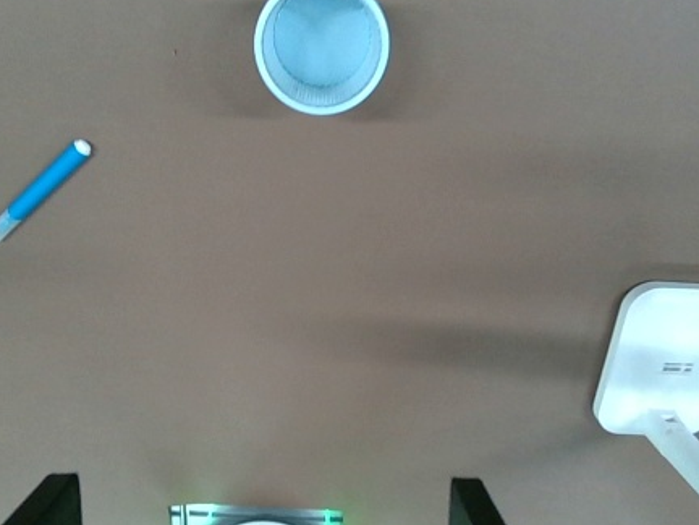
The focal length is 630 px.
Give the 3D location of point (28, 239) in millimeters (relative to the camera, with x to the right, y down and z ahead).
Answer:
(-296, -22, 560)

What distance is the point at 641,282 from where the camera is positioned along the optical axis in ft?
1.988

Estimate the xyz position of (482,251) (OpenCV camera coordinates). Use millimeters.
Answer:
(122, -10, 586)

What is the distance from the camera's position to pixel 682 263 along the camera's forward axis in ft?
1.966

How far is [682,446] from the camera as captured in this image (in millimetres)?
598

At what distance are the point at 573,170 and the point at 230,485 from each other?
48.0 cm

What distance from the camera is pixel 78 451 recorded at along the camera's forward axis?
659 mm

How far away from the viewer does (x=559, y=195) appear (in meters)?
0.567

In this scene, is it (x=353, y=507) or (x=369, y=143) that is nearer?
(x=369, y=143)

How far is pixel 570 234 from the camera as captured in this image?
0.583 meters

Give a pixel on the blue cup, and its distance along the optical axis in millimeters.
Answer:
(324, 44), 498 millimeters

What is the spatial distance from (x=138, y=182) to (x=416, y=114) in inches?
9.81

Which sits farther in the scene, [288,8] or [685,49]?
[685,49]

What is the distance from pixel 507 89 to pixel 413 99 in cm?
7.8

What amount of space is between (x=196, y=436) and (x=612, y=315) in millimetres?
439

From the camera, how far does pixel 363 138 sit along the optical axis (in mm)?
538

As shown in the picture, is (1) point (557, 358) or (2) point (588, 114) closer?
(2) point (588, 114)

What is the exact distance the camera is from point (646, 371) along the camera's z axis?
62.3cm
